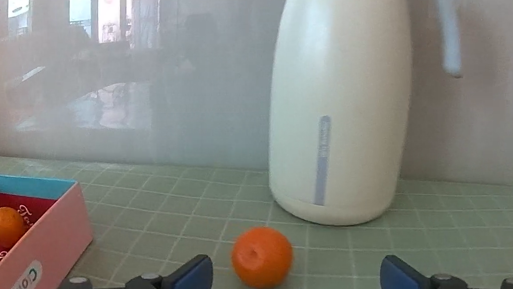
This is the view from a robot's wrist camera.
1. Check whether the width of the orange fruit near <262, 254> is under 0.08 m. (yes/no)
Yes
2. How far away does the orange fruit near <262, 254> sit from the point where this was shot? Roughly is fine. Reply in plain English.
Relative to the camera, the orange fruit near <262, 254> sits at a depth of 21 cm.
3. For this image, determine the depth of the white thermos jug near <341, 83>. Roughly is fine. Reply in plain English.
Along the camera's viewing axis, the white thermos jug near <341, 83> is 24 cm out.
